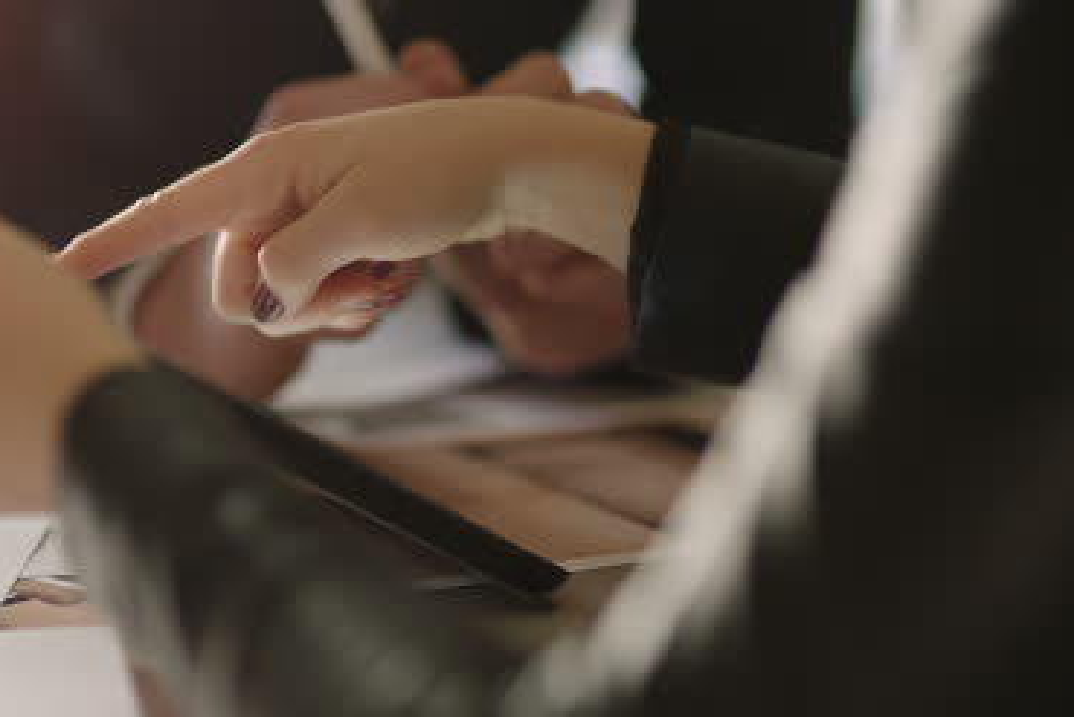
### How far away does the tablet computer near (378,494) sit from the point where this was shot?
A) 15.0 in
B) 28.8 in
B

